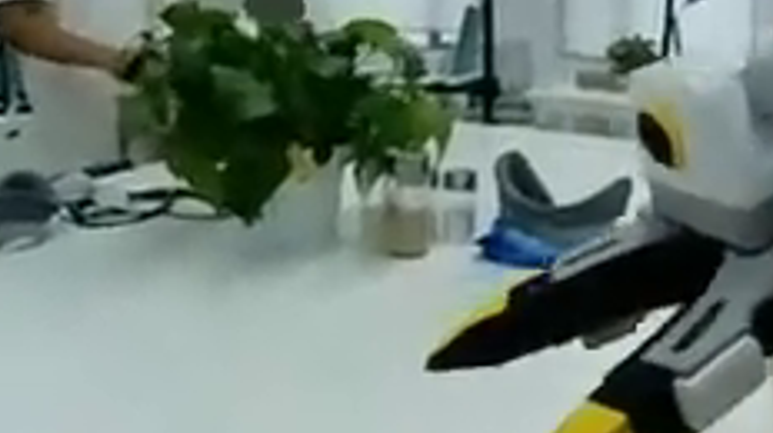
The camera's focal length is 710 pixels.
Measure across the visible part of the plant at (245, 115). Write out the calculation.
Physical size ≈ 37.8 cm
Edges: (135, 105), (447, 134)
Apparent size = sqrt((447 - 135)^2 + (134 - 105)^2) = 313 px
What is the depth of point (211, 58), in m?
0.741
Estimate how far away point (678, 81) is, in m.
0.220
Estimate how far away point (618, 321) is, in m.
0.302
